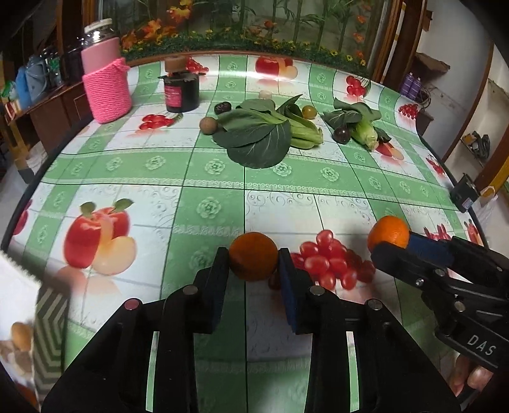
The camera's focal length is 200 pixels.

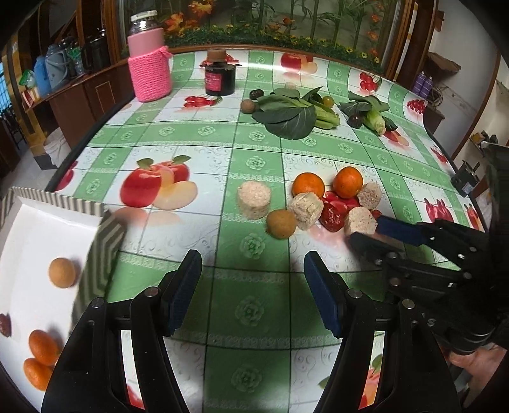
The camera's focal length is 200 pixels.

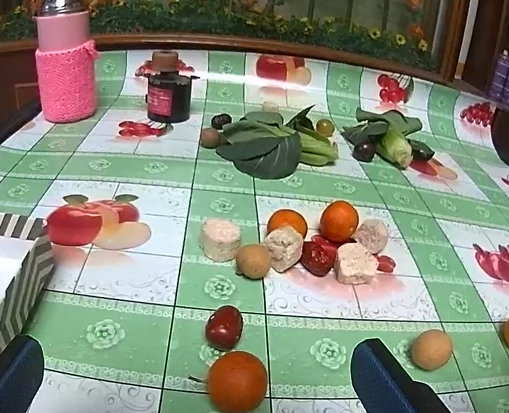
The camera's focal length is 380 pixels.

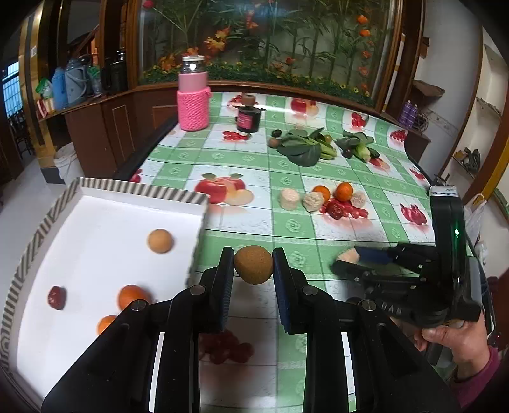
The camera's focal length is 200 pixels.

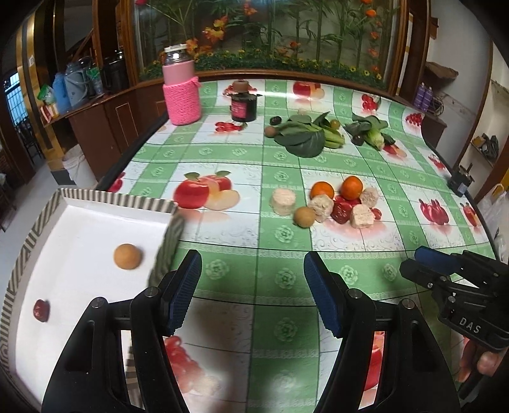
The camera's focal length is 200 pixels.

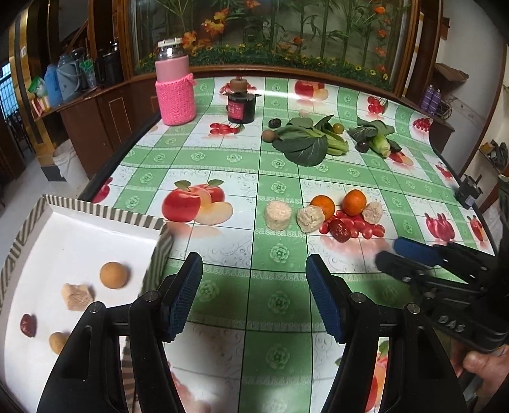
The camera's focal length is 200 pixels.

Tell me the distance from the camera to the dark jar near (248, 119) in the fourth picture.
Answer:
43.1cm
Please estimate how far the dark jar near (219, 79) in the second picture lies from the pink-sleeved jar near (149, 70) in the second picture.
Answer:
13.3cm
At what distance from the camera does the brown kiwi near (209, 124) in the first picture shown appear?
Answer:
22.0cm
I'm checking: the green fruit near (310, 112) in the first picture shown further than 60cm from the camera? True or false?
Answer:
False
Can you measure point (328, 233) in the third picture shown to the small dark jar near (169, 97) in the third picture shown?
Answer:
27.5cm
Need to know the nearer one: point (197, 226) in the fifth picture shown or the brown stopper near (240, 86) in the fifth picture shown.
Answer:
Point (197, 226) in the fifth picture shown
